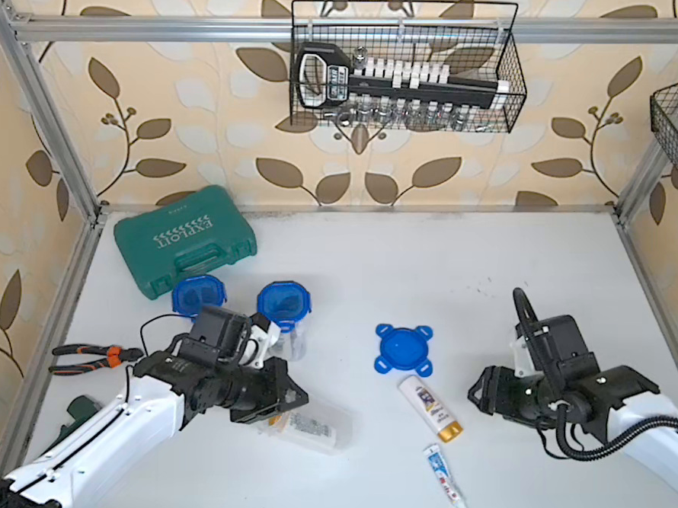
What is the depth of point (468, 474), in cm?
87.4
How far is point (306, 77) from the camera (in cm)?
86.9
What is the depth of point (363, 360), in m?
0.992
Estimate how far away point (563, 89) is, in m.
1.043
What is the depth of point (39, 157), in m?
1.106
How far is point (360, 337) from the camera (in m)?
1.028
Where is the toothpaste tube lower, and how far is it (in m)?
(438, 464), 0.873 m
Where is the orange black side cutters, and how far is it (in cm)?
(112, 356), 99.4 cm
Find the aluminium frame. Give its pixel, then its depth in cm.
(21, 33), 94.4 cm
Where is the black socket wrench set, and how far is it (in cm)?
(355, 82), 85.8 cm
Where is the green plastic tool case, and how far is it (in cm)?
(199, 235), 112.5 cm
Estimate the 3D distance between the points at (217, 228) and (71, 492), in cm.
74.1
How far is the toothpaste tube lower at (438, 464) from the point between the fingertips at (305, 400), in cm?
23.7
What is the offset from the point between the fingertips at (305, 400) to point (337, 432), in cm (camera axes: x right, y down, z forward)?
4.9, 6.7, 6.9
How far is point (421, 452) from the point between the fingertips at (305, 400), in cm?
21.7
